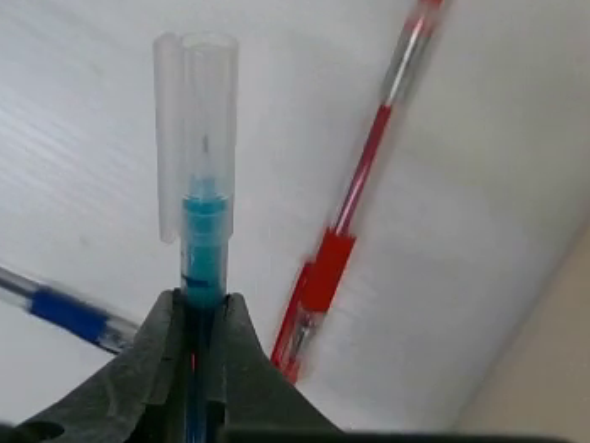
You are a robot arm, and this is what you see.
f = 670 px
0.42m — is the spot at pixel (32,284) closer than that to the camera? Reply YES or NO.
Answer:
YES
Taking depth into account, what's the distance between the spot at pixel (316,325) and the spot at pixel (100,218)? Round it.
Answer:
0.09m
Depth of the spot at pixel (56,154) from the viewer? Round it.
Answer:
0.22m
